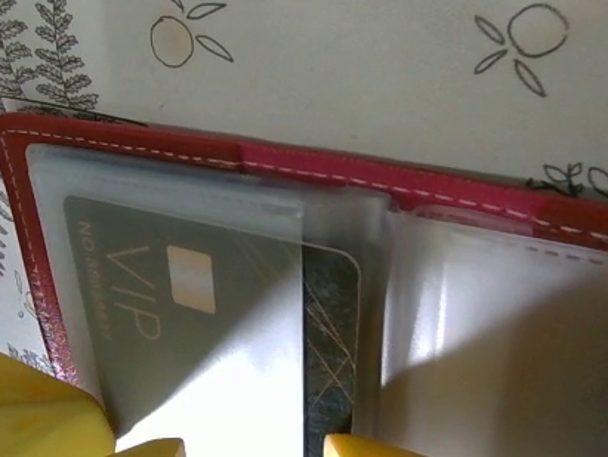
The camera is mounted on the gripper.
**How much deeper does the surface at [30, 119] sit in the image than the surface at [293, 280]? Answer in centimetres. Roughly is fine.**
~2 centimeters

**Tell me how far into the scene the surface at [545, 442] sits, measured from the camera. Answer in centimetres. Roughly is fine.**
~8 centimeters

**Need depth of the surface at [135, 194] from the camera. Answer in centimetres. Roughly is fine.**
~9 centimeters

